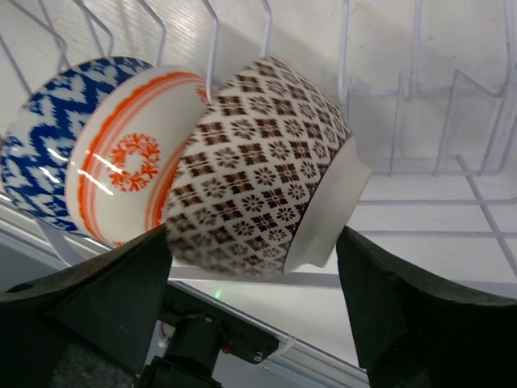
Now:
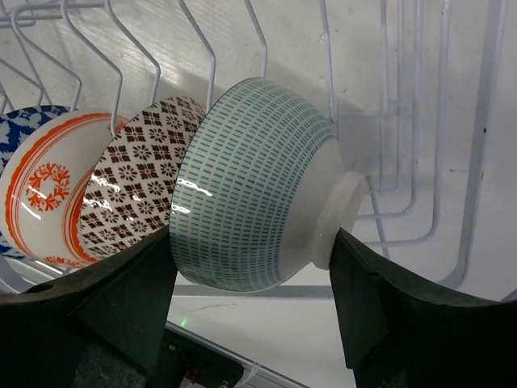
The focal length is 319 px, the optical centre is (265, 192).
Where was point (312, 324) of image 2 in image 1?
hidden
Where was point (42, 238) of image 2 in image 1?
[121, 222]
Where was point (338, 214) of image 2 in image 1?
moved
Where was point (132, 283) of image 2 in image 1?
on the gripper
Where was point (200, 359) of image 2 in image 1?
[233, 330]
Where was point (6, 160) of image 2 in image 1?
[75, 125]
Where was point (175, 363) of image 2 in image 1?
[210, 335]
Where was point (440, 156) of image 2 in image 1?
out of view
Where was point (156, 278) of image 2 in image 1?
on the gripper
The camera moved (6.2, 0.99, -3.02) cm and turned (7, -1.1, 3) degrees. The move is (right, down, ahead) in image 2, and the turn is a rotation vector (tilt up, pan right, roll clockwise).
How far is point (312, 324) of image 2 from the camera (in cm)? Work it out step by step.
Same point in image 1: hidden, so can't triangulate
Estimated depth: about 35.9 cm
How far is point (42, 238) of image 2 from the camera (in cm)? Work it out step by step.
Same point in image 1: (121, 222)
Lens distortion: small
Without the rotation = (121, 222) rotated by (-7, 1.1, -3) degrees = (128, 269)
Disparity in x = 128 - 42 = 86 px
Pixels from centre = 128 - 265 = -137 px
Depth = (focal length * move right - pixels from centre * move ahead) / disparity = (319 * 6.2 - (-137) * (-3.02)) / 86 = (1977.8 - 413.74) / 86 = 1564.06 / 86 = 18.2 cm
